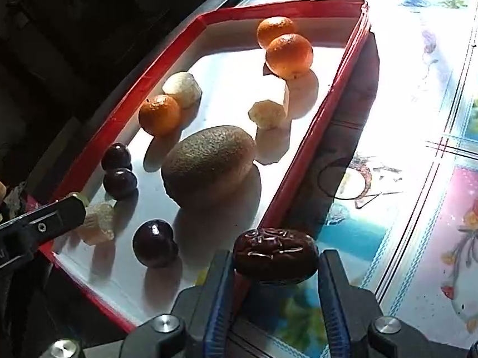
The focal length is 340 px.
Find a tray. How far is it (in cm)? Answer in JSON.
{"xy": [217, 48], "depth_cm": 34.5}
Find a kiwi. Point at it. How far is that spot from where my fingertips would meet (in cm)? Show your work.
Where the fingertips would meet: at (276, 269), depth ≈ 12.9 cm
Kiwi: at (205, 168), depth ≈ 19.2 cm
Ahead = object depth − fingertip depth = 19.2 − 12.9 = 6.3 cm
Right of the fingertips ≈ -4.0 cm
Down from the fingertips ≈ -4.0 cm
Distance = √(ahead² + right² + down²) = √(6.3² + (-4.0)² + (-4.0)²) = 8.5 cm
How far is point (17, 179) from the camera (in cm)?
133.8
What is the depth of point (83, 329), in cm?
19.7
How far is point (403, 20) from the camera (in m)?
0.267
